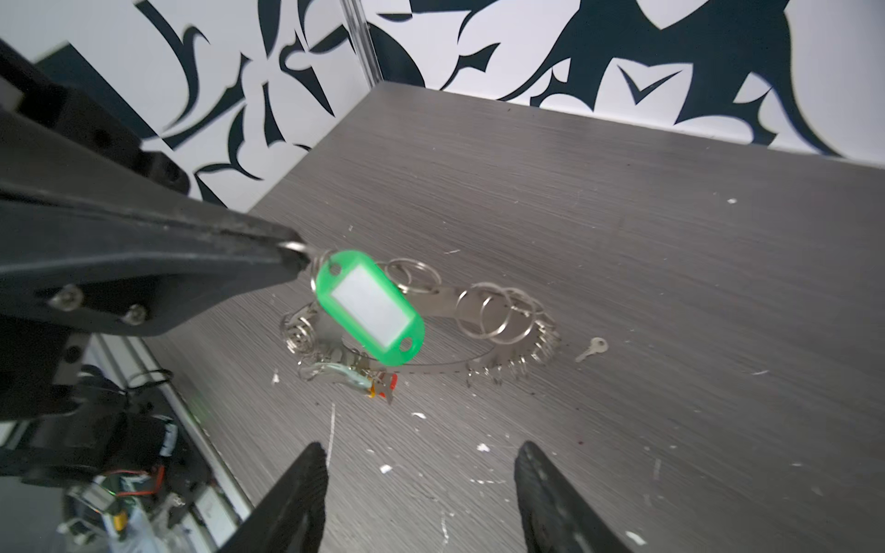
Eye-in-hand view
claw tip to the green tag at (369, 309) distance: 5 cm
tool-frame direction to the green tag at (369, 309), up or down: up
